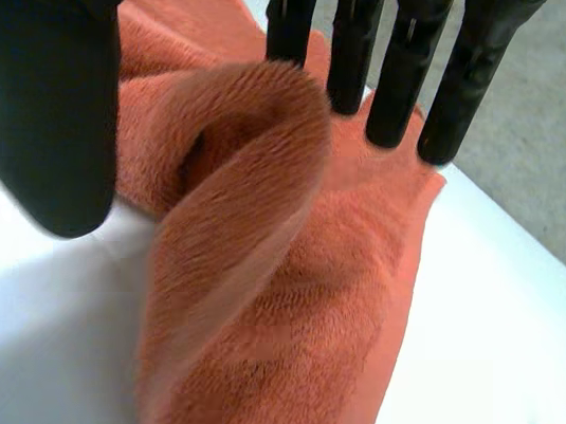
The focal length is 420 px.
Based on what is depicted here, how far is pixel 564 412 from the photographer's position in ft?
0.89

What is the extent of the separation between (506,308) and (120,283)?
0.31 meters

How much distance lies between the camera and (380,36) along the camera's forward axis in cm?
61.3

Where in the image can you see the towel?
[270, 303]

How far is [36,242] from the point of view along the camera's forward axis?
5.93 inches

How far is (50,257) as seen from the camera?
0.15 m

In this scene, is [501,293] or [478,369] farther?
[501,293]

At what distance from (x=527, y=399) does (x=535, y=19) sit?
1.537ft

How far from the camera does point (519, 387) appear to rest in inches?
10.38

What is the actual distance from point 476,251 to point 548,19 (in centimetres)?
33.3

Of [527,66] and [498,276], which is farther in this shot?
[527,66]

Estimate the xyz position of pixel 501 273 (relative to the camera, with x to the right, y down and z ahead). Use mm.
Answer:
(205, 58, 388)

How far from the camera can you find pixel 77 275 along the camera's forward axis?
151 mm

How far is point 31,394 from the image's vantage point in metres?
0.12

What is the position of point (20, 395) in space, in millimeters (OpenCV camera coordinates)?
(-73, 52, 117)

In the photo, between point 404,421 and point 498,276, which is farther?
point 498,276

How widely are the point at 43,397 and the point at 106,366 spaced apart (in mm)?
19

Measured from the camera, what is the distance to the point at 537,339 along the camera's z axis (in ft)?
1.08
